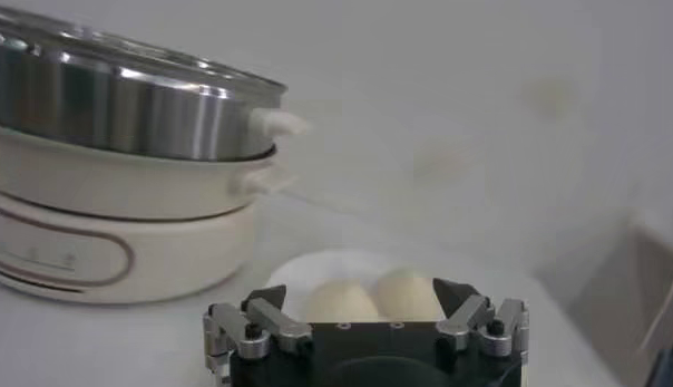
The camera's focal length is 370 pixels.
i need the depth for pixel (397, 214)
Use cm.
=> Maybe 71.7 cm.
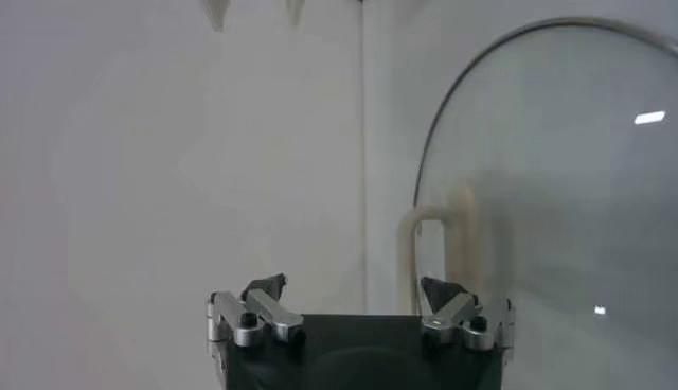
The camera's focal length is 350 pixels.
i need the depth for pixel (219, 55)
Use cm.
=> Maybe 53.4 cm.
